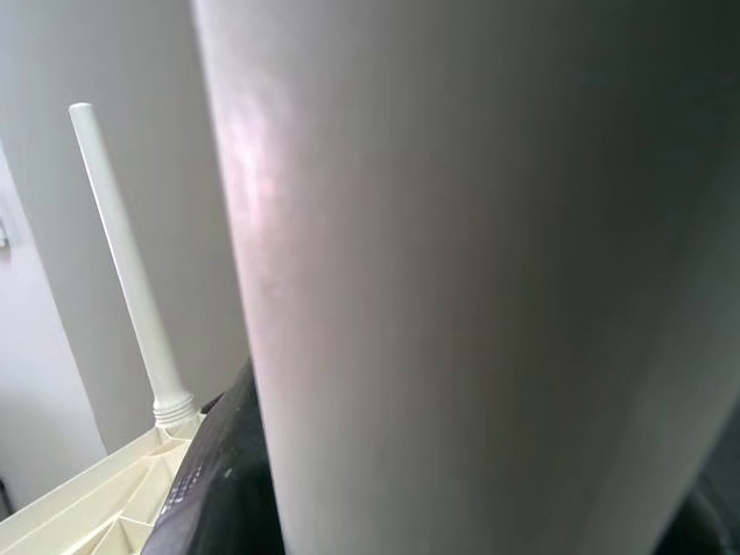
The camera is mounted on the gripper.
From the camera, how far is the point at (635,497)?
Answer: ~64 millimeters
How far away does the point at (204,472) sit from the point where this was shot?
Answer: ~64 millimeters
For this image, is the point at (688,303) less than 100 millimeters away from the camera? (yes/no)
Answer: yes
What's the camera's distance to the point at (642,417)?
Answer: ~62 millimeters
